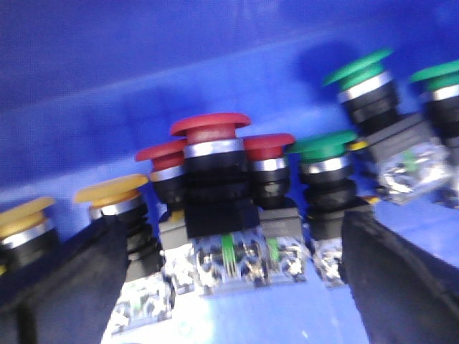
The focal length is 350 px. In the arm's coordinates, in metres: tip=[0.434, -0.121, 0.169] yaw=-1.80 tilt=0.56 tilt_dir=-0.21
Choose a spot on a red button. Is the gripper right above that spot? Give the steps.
Red button: at (262, 147)
Going straight down, the gripper lands at: (227, 251)
Offset right in the image ≈ 0.016 m
Offset up in the image ≈ 0.048 m
Image right, in the arm's axes = (cos(yaw), sin(yaw)) = (cos(-1.80), sin(-1.80)) = (-0.227, -0.974)
Image up, in the arm's axes = (-sin(yaw), cos(yaw)) = (0.974, -0.227)
Move = offset right · image right + offset up · image up = 0.016 · (-0.227, -0.974) + 0.048 · (0.974, -0.227) = (0.043, -0.026) m
Target = tip + move = (0.434, -0.121) + (0.043, -0.026) = (0.477, -0.147) m
Distance to move = √(0.043² + (-0.026)²) = 0.050 m
Lined up (within 0.02 m)? 0.050 ≥ 0.02, so no
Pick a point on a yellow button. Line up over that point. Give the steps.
Yellow button: at (16, 220)
Going straight down, the gripper lands at: (227, 251)
Offset right in the image ≈ -0.098 m
Offset up in the image ≈ 0.010 m
Image right, in the arm's axes = (cos(yaw), sin(yaw)) = (cos(-1.80), sin(-1.80)) = (-0.227, -0.974)
Image up, in the arm's axes = (-sin(yaw), cos(yaw)) = (0.974, -0.227)
Move = offset right · image right + offset up · image up = -0.098 · (-0.227, -0.974) + 0.010 · (0.974, -0.227) = (0.032, 0.093) m
Target = tip + move = (0.434, -0.121) + (0.032, 0.093) = (0.466, -0.028) m
Distance to move = √(0.032² + 0.093²) = 0.098 m
Lined up already (within 0.02 m)? 0.098 ≥ 0.02, so no
